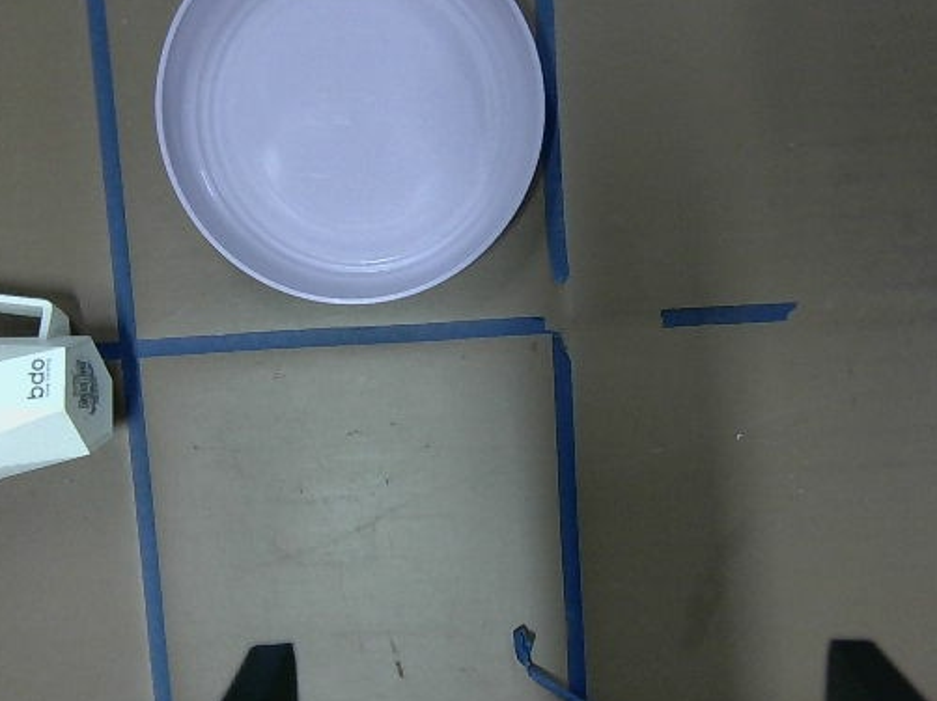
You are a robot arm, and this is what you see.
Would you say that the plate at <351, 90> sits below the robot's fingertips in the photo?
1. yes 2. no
2. no
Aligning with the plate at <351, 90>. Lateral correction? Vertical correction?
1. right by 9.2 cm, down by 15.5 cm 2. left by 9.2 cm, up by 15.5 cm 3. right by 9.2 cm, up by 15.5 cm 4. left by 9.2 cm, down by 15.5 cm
2. left by 9.2 cm, up by 15.5 cm
